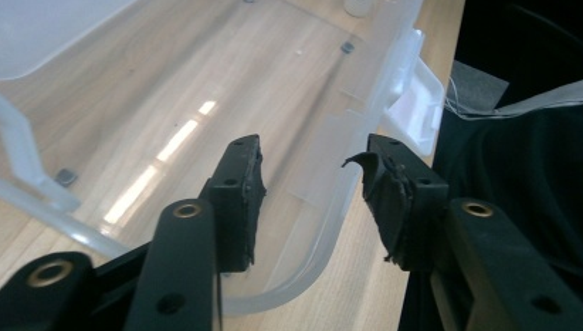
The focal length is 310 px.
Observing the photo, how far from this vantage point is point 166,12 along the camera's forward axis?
294mm

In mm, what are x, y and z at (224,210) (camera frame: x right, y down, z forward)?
(-17, 12, 79)

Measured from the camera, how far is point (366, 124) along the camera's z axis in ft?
0.491

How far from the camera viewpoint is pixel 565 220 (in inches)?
7.78

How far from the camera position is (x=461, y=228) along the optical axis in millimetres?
67

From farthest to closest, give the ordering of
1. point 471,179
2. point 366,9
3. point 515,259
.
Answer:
1. point 366,9
2. point 471,179
3. point 515,259

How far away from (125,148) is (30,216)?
6.7 centimetres

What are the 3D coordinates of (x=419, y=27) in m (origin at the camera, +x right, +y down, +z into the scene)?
(0.158, -0.171, 0.379)

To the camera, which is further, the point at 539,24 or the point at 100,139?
the point at 539,24

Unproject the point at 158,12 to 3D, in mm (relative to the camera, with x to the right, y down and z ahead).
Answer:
(-127, -146, 292)

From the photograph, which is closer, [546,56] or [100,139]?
[100,139]

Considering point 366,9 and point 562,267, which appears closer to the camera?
point 562,267

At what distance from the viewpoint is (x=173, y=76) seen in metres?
0.258

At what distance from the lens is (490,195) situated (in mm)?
248

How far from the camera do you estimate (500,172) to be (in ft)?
0.848

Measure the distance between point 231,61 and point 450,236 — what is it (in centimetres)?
25.4

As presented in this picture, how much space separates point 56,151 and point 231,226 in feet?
0.628

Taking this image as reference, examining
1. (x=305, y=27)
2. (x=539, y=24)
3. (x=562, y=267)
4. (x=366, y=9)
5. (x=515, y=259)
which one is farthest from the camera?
(x=539, y=24)

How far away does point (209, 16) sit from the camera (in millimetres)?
305

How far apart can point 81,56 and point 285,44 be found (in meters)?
0.178

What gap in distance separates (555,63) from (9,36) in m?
0.572

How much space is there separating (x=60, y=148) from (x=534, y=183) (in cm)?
34.0

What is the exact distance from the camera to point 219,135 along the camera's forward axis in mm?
239
